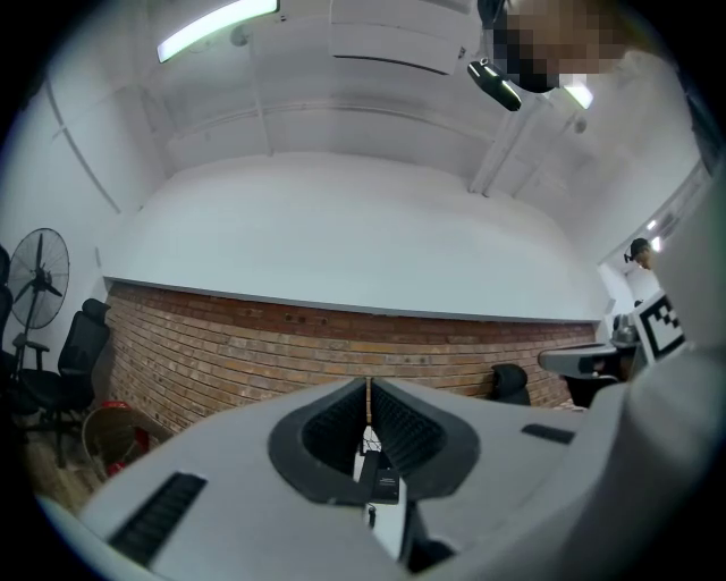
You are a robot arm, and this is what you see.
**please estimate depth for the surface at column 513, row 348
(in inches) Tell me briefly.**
Depth: 34.8 inches.

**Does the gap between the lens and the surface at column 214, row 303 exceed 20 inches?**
yes

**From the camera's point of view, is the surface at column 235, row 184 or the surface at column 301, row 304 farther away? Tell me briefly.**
The surface at column 235, row 184, I'd say.

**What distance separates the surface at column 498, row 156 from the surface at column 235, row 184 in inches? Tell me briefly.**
93.9 inches

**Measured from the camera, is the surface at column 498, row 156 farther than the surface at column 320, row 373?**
yes

